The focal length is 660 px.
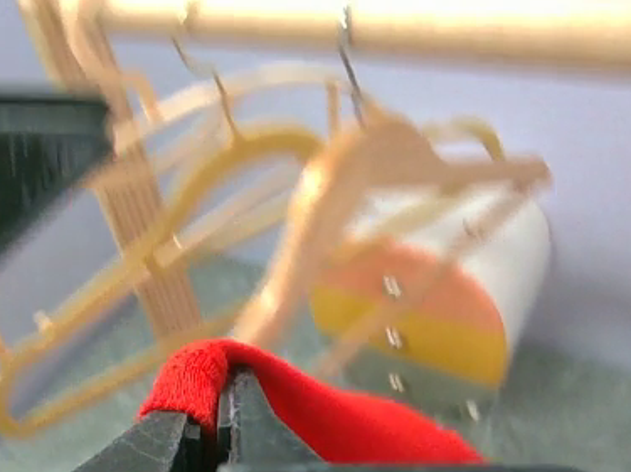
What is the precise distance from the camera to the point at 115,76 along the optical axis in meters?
0.406

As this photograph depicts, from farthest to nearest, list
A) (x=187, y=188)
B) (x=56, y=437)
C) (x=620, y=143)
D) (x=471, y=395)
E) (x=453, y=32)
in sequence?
(x=56, y=437)
(x=471, y=395)
(x=620, y=143)
(x=187, y=188)
(x=453, y=32)

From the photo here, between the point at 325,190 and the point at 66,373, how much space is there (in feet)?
2.429

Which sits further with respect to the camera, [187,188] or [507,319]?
[507,319]

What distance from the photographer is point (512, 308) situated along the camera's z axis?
26.68 inches

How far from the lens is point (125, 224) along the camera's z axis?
18.55 inches

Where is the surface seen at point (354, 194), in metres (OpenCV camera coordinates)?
(0.019, -0.021, 0.345)

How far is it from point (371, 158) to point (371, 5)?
80 mm

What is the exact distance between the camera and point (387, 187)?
366 millimetres

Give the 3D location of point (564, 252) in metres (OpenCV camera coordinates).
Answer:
(0.277, 0.020, 0.772)

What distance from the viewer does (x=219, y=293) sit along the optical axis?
102.0 centimetres

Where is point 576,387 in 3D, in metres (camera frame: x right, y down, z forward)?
(0.310, 0.182, 0.809)

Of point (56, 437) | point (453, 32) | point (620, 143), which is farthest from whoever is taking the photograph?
point (56, 437)

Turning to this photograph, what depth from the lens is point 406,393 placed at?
30.98 inches

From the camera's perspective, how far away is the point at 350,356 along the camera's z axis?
31.35 inches

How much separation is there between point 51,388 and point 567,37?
2.811ft

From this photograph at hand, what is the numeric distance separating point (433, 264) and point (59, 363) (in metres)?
0.591

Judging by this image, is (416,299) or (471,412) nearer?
(416,299)

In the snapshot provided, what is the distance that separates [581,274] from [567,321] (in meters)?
0.078

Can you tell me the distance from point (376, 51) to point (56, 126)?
0.148 metres

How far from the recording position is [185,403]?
4.26 inches

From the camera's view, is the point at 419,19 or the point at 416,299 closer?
the point at 419,19

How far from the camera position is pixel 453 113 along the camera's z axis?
0.737 metres
